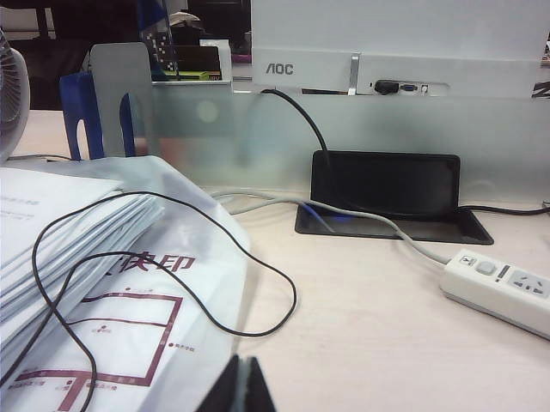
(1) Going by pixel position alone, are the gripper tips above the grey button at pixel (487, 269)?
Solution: No.
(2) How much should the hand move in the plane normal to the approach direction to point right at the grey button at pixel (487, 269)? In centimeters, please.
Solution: 21.5 centimeters to the right, then 16.8 centimeters down.
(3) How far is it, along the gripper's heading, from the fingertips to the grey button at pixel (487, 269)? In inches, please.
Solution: Approximately 10.0 inches.
